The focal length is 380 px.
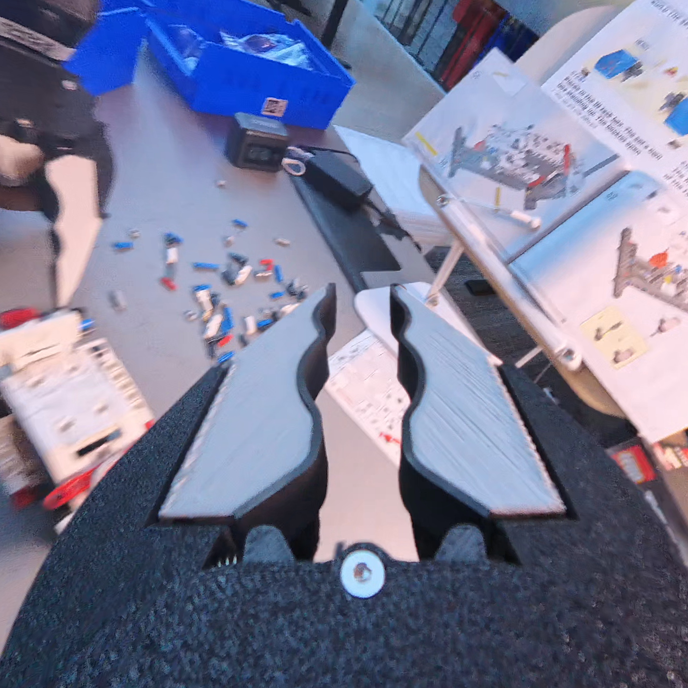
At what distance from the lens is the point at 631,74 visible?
0.309 metres

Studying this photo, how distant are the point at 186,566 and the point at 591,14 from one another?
1.668 feet

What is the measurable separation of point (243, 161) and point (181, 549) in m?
0.569

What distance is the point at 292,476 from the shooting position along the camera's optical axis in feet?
0.230

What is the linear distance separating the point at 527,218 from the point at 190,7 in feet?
2.212

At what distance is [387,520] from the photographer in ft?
1.122

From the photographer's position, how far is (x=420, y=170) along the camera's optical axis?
41.5cm

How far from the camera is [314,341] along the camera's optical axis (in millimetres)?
104

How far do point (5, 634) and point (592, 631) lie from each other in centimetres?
29.4

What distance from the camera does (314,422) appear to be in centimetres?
8.1

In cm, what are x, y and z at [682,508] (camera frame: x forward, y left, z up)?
(29.5, -27.1, -13.1)

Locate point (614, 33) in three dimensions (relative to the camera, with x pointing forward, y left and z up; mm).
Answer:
(318, -245, 280)

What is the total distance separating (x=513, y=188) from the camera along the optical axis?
1.141 feet

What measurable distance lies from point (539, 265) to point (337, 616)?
0.340m

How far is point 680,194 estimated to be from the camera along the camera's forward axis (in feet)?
0.939

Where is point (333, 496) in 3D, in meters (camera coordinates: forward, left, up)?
(0.334, 0.007, -0.129)

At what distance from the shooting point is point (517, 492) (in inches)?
2.58

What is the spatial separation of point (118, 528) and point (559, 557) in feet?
0.224
